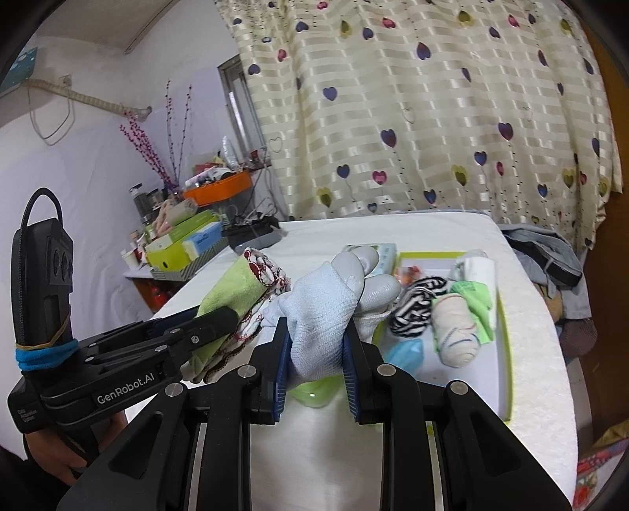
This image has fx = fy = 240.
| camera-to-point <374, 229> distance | 0.565 m |
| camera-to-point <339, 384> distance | 0.237 m |
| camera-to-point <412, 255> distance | 0.381 m |
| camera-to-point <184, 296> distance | 0.530 m |
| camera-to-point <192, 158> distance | 0.870 m |
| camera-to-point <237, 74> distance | 0.807 m |
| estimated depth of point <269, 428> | 0.215 m |
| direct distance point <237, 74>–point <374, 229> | 0.947 m |
